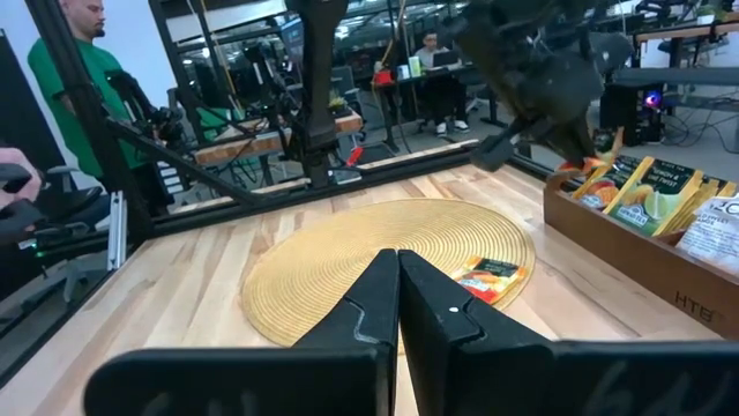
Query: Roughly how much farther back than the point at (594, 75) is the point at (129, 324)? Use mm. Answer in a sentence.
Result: Subtracting the depth of the point at (594, 75) from that of the point at (129, 324) gives 129 mm.
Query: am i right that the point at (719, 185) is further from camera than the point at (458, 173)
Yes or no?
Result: no
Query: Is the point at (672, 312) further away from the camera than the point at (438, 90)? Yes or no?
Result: no
